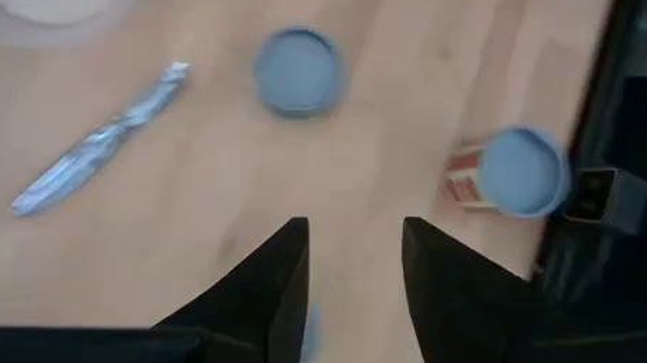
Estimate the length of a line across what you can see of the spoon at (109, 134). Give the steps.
Physical size ~ 16.3 cm
Opposite edges: (21, 215), (188, 64)
Size in the image = sqrt((188 - 21)**2 + (215 - 64)**2) = 225 px
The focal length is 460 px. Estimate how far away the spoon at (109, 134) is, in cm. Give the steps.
Depth = focal length * physical size / size in the image = 460 * 16.3 / 225 = 33.3 cm
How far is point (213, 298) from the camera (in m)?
0.07
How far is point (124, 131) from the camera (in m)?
0.34
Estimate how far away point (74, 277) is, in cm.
33.0
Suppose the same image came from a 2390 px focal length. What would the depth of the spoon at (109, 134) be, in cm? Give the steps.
Depth = focal length * physical size / size in the image = 2390 * 16.3 / 225 = 173.1 cm
